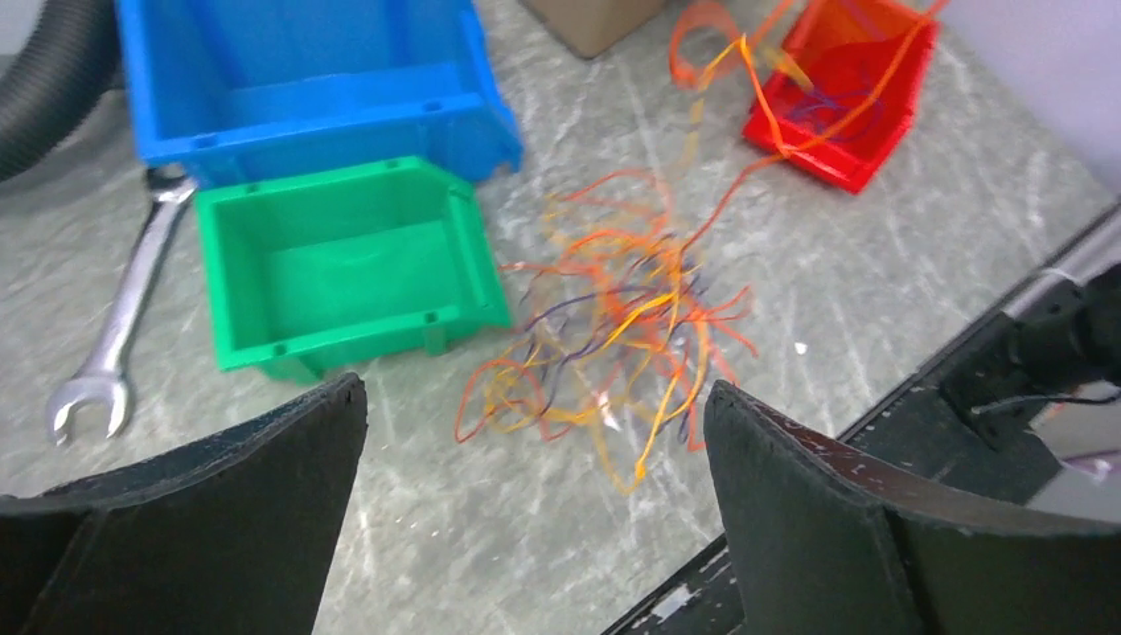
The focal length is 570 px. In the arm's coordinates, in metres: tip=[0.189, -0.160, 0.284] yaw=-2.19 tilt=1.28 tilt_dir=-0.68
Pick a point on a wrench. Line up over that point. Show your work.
Wrench: at (119, 331)
Spot straight below the gripper: (481, 490)
Gap right in the image ≈ -0.255 m
Gap up in the image ≈ 0.097 m
Image right, in the arm's axes = (cos(yaw), sin(yaw)) = (cos(-2.19), sin(-2.19)) = (-0.580, -0.814)
Image up, in the arm's axes = (-sin(yaw), cos(yaw)) = (0.814, -0.580)
Move = gap right · image right + gap up · image up = -0.255 · (-0.580, -0.814) + 0.097 · (0.814, -0.580) = (0.227, 0.151) m
Target = tip + move = (0.189, -0.160) + (0.227, 0.151) = (0.416, -0.009) m
Length of the move = √(0.227² + 0.151²) = 0.273 m
Lined up to begin with (within 0.02 m)? 0.273 ≥ 0.02, so no
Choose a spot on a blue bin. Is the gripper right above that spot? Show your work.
Blue bin: at (317, 127)
Spot straight below the gripper: (481, 490)
Gap right in the image ≈ -0.117 m
Gap up in the image ≈ 0.198 m
Image right, in the arm's axes = (cos(yaw), sin(yaw)) = (cos(-2.19), sin(-2.19)) = (-0.580, -0.814)
Image up, in the arm's axes = (-sin(yaw), cos(yaw)) = (0.814, -0.580)
Move = gap right · image right + gap up · image up = -0.117 · (-0.580, -0.814) + 0.198 · (0.814, -0.580) = (0.229, -0.020) m
Target = tip + move = (0.189, -0.160) + (0.229, -0.020) = (0.418, -0.180) m
Length of the move = √(0.229² + (-0.020)²) = 0.230 m
Lined up (within 0.02 m)? 0.230 ≥ 0.02, so no
